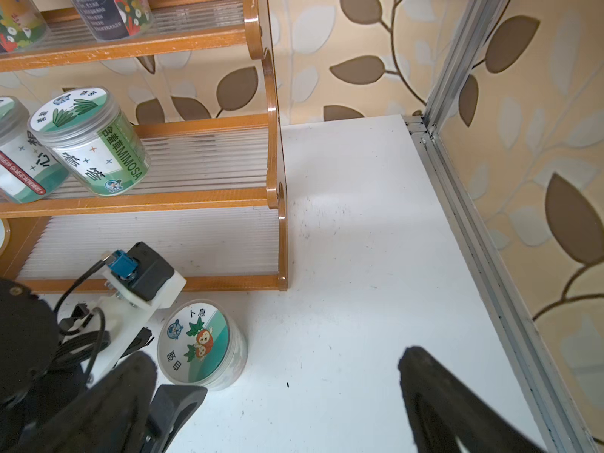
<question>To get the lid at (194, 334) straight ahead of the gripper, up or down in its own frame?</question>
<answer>down</answer>
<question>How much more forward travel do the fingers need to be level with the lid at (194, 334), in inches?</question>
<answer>5.3</answer>
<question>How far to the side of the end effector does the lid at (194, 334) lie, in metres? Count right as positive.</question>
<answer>-0.087</answer>
